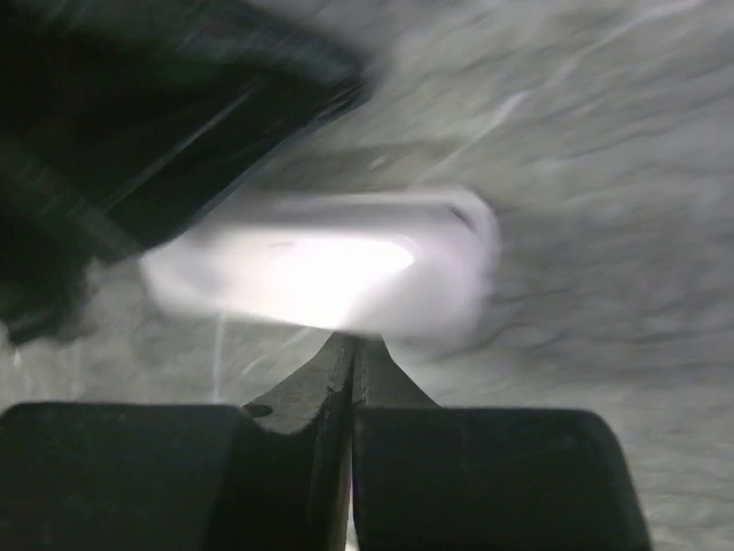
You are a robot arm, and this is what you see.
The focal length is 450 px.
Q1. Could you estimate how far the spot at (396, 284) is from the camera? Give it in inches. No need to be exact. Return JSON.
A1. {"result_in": 6}

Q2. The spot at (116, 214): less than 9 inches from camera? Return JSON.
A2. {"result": true}

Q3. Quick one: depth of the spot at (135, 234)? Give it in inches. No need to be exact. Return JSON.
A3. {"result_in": 4}

